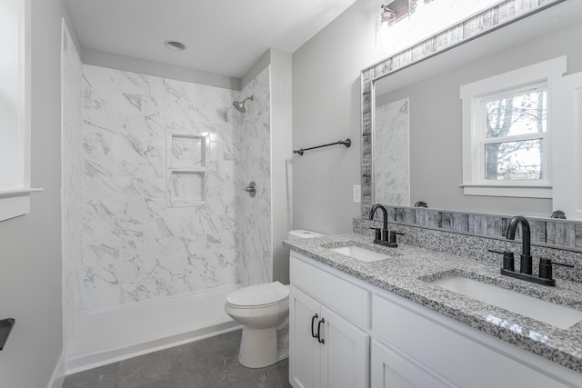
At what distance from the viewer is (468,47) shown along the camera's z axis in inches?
48.8

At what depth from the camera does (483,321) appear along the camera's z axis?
676 mm

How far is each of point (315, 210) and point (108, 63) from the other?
7.71 feet

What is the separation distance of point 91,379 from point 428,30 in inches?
113

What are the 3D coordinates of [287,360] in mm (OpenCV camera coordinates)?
(-23, 1193, 2002)

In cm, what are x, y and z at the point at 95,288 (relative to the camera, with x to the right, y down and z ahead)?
(-181, 88, 259)

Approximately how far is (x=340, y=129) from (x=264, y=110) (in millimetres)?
917

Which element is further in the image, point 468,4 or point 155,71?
point 155,71

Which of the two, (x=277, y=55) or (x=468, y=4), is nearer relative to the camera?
(x=468, y=4)

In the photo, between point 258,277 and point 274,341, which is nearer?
point 274,341

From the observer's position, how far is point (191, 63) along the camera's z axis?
2814mm

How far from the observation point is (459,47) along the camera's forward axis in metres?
1.28

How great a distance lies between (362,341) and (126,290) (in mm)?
2511

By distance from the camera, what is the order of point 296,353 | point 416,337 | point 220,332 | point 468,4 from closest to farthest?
point 416,337
point 468,4
point 296,353
point 220,332

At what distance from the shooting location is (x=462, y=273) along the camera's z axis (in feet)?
3.48

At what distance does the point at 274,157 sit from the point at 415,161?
133 centimetres

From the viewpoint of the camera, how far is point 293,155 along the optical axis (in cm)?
259

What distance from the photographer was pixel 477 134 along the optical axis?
121cm

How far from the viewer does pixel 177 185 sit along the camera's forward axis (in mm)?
2957

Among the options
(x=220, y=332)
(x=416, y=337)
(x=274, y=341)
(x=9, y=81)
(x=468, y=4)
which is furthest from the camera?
(x=220, y=332)

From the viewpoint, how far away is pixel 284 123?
2.55 metres

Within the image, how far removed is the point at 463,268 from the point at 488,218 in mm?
265

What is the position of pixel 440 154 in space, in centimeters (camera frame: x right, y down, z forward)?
(74, -20, 138)
